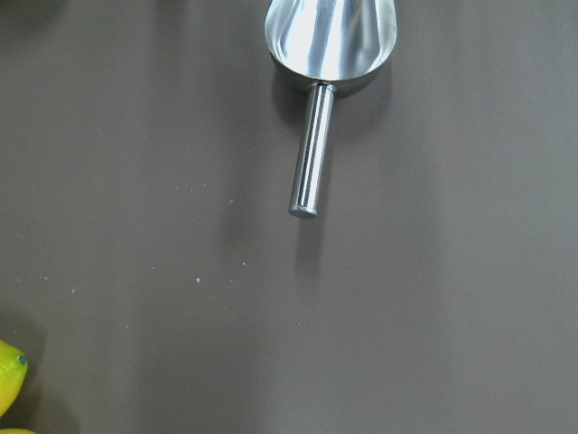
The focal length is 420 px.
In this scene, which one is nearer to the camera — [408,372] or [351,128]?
[408,372]

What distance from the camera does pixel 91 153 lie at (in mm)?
338

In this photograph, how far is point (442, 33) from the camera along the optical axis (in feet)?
1.115

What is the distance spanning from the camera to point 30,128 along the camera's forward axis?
343mm

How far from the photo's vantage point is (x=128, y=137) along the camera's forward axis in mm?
339

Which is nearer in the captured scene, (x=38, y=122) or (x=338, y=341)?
(x=338, y=341)

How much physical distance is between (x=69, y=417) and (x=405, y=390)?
0.249 metres

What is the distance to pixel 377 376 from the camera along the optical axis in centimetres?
30.4

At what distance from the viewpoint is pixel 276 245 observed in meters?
0.321

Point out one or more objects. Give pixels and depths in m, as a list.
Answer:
- shiny metal scoop (329,42): 0.317 m

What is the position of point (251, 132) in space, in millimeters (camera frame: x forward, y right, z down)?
(335, -31, -67)

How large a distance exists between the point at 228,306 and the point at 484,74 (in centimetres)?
27.2

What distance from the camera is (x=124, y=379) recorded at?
0.311m

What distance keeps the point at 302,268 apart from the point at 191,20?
22.7 centimetres

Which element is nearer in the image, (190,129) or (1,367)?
(1,367)

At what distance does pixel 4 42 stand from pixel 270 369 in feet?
1.154

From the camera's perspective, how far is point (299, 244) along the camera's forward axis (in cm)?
32.0

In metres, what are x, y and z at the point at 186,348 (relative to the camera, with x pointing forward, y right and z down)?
(0.313, -0.078, 0.099)
